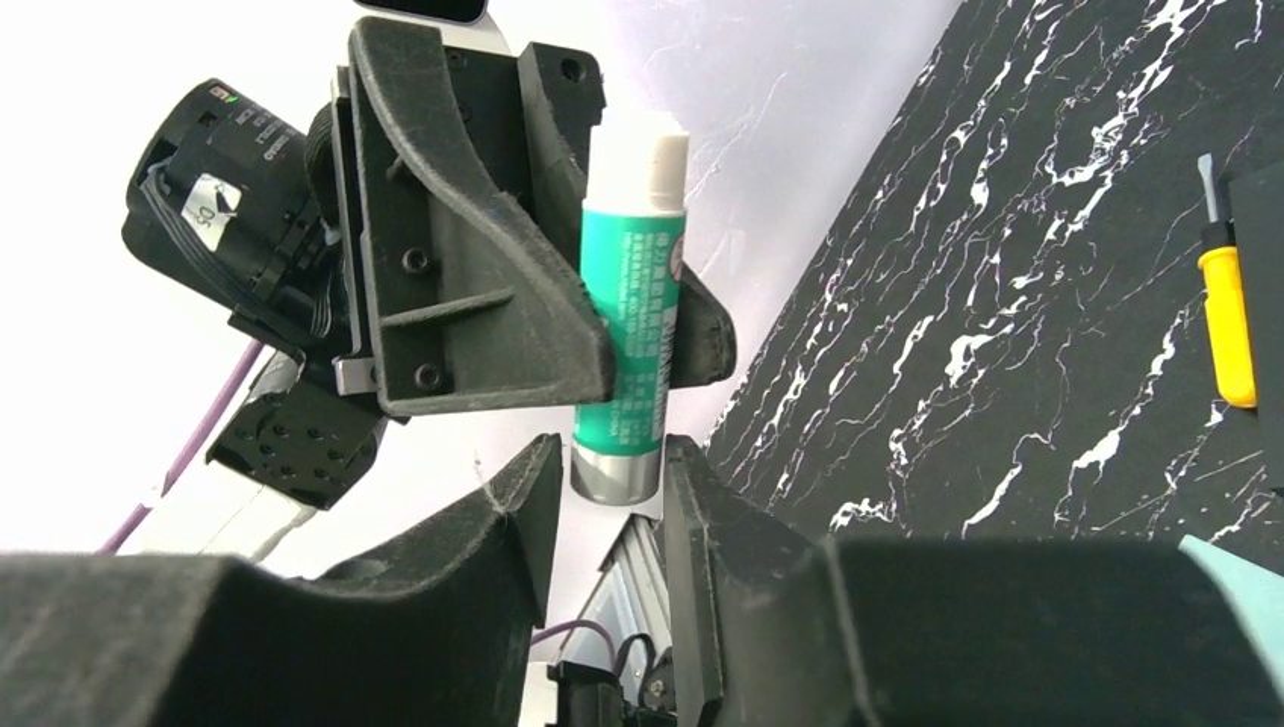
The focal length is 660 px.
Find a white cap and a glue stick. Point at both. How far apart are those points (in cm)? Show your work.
White cap: pixel (639, 143), depth ≈ 11.2 cm
Glue stick: pixel (635, 208), depth ≈ 11.4 cm
Difference across the image ≈ 1.1 cm
Depth difference = 11.4 - 11.2 = 0.2 cm
Straight-line distance = sqrt(difference across the image^2 + depth difference^2) = sqrt(1.1^2 + 0.2^2) = 1.1 cm
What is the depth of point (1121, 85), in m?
0.43
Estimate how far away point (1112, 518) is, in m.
0.34
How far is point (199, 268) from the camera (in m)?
0.23
